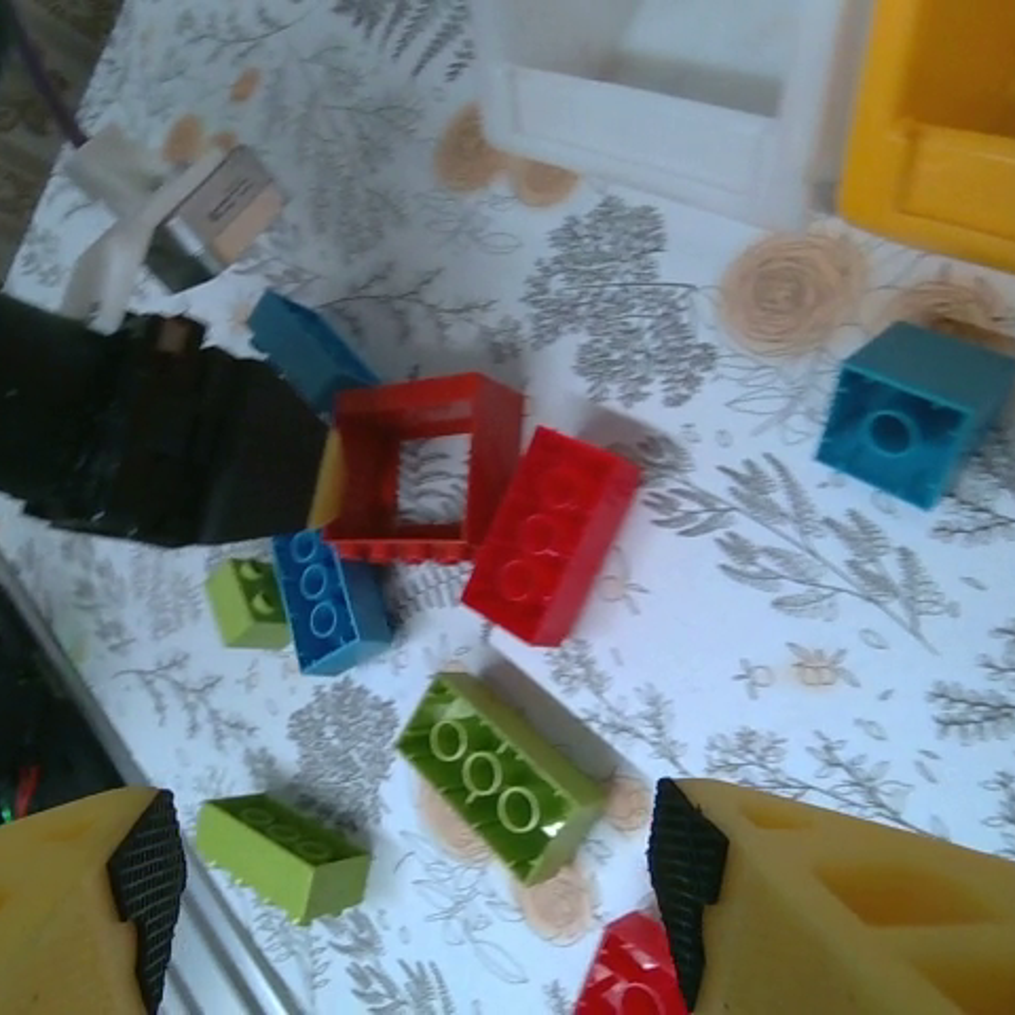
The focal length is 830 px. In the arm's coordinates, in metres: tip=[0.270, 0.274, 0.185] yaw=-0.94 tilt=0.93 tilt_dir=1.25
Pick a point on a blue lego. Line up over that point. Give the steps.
Blue lego: at (918, 400)
Going straight down, the gripper lands at: (796, 764)
Offset right in the image ≈ 0.046 m
Offset up in the image ≈ 0.085 m
Image right, in the arm's axes = (cos(yaw), sin(yaw)) = (cos(-0.94), sin(-0.94)) = (0.590, -0.808)
Image up, in the arm's axes = (-sin(yaw), cos(yaw)) = (0.808, 0.590)
Move = offset right × image right + offset up × image up = 0.046 × (0.590, -0.808) + 0.085 × (0.808, 0.590) = (0.096, 0.013) m
Target = tip + move = (0.270, 0.274) + (0.096, 0.013) = (0.366, 0.287) m
Distance to move = √(0.096² + 0.013²) = 0.097 m
Lined up before moving (within 0.02 m)? 0.097 ≥ 0.02, so no
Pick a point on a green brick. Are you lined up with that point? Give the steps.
Green brick: at (476, 751)
Going straight down, the gripper lands at: (796, 764)
Offset right in the image ≈ -0.090 m
Offset up in the image ≈ 0.005 m
Image right, in the arm's axes = (cos(yaw), sin(yaw)) = (cos(-0.94), sin(-0.94)) = (0.590, -0.808)
Image up, in the arm's axes = (-sin(yaw), cos(yaw)) = (0.808, 0.590)
Move = offset right × image right + offset up × image up = -0.090 × (0.590, -0.808) + 0.005 × (0.808, 0.590) = (-0.049, 0.076) m
Target = tip + move = (0.270, 0.274) + (-0.049, 0.076) = (0.221, 0.350) m
Distance to move = √((-0.049)² + 0.076²) = 0.090 m
Lined up (within 0.02 m)? 0.090 ≥ 0.02, so no
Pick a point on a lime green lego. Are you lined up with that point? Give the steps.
Lime green lego: at (299, 865)
Going straight down, the gripper lands at: (796, 764)
Offset right in the image ≈ -0.159 m
Offset up in the image ≈ -0.033 m
Image right, in the arm's axes = (cos(yaw), sin(yaw)) = (cos(-0.94), sin(-0.94)) = (0.590, -0.808)
Image up, in the arm's axes = (-sin(yaw), cos(yaw)) = (0.808, 0.590)
Move = offset right × image right + offset up × image up = -0.159 × (0.590, -0.808) + (-0.033) × (0.808, 0.590) = (-0.120, 0.109) m
Target = tip + move = (0.270, 0.274) + (-0.120, 0.109) = (0.150, 0.383) m
Distance to move = √((-0.120)² + 0.109²) = 0.162 m
Lined up (within 0.02 m)? 0.162 ≥ 0.02, so no
